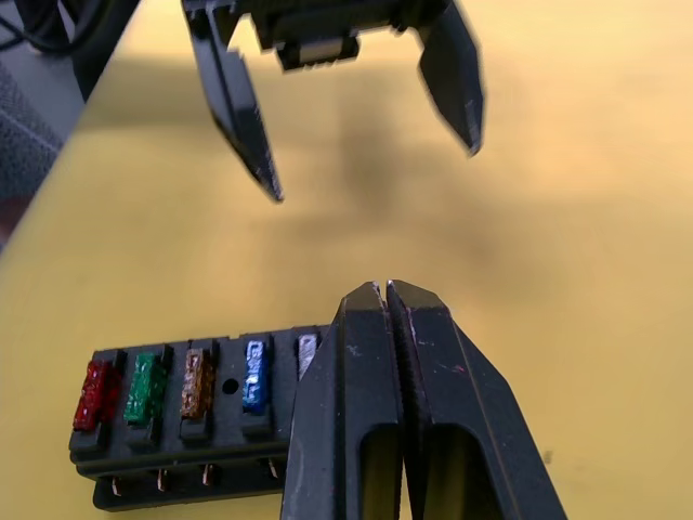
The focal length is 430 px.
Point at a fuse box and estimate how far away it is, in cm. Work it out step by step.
Pixel: (184, 421)
Endpoints: (192, 340), (210, 499)
Size in the image = √((210 - 192)² + (499 - 340)²) = 160 px
True size ≈ 4.9 cm
Depth = focal length × true size / size in the image = 430 × 4.9 / 160 = 13.2 cm
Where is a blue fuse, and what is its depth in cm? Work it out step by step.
Pixel: (256, 381)
Endpoints: (255, 340), (255, 414)
Size in the image = 414 - 340 = 74 px
True size ≈ 2.3 cm
Depth = focal length × true size / size in the image = 430 × 2.3 / 74 = 13.4 cm
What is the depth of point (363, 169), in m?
0.21
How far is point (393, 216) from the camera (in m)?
0.20
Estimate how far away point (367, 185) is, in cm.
20.7
